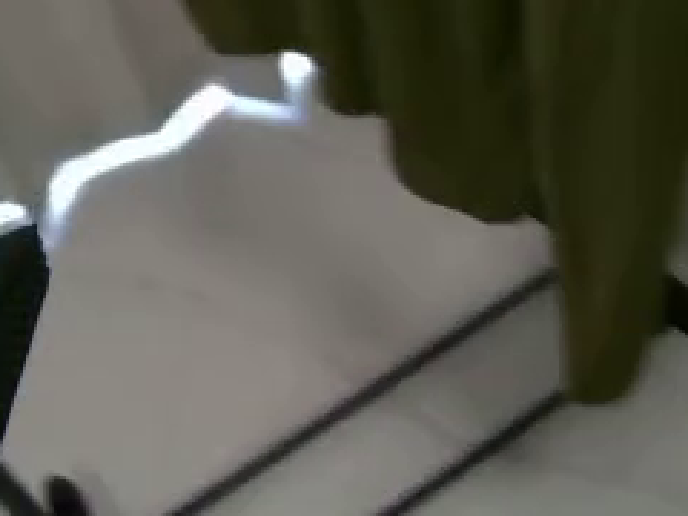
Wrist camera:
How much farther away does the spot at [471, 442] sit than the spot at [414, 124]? 0.405 m.
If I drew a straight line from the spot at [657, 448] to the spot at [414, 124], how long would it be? 0.556 m.
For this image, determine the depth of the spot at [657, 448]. 1.014 m.
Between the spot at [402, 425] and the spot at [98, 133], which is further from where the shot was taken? The spot at [98, 133].
